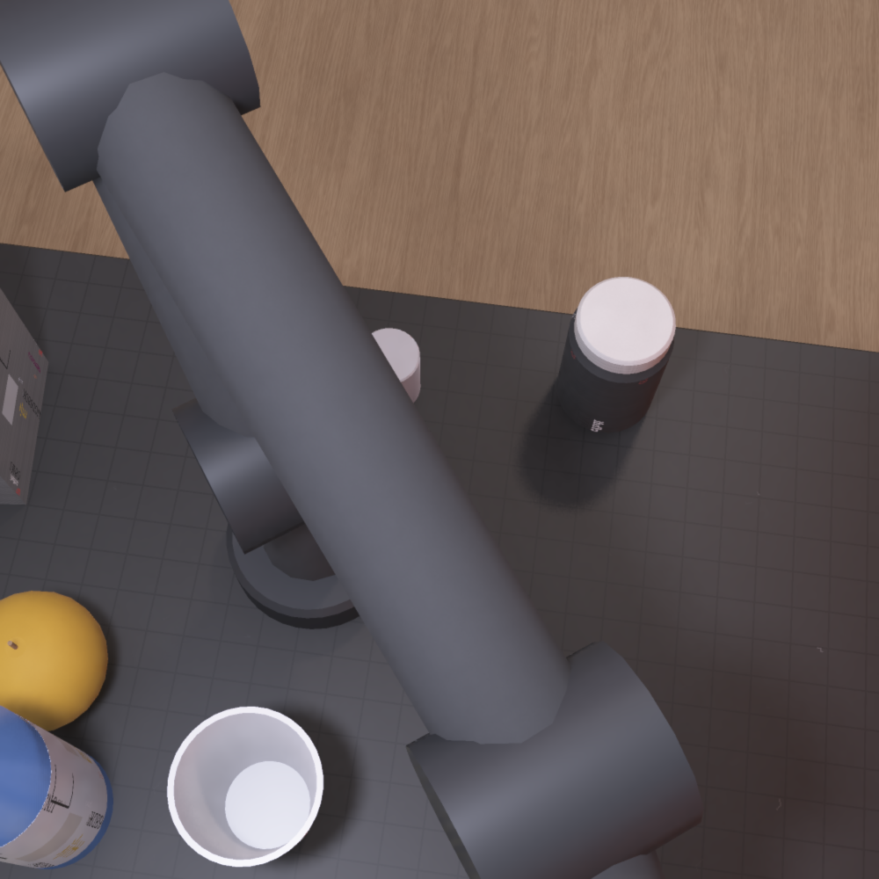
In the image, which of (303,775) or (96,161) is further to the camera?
(303,775)

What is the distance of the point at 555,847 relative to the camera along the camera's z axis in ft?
1.43

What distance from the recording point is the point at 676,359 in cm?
81.9

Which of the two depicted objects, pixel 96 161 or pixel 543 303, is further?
pixel 543 303

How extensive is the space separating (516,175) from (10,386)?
1.06m

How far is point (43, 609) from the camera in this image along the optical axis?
0.69m

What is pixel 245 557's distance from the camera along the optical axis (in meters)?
0.73

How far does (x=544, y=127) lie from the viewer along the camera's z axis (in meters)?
1.72

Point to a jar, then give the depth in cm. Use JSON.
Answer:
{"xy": [615, 353], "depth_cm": 70.8}

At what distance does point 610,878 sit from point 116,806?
359mm

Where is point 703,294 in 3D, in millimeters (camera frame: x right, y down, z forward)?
(337, -186, 1623)

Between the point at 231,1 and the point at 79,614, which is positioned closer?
the point at 79,614

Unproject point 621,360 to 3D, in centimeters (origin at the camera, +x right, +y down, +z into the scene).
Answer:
(10.1, -4.4, 70.6)

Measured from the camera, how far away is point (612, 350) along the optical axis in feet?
2.32

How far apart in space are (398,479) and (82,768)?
31.0 cm

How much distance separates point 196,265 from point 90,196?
1292 millimetres

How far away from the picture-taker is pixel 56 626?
2.242 ft

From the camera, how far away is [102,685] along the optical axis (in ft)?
2.42
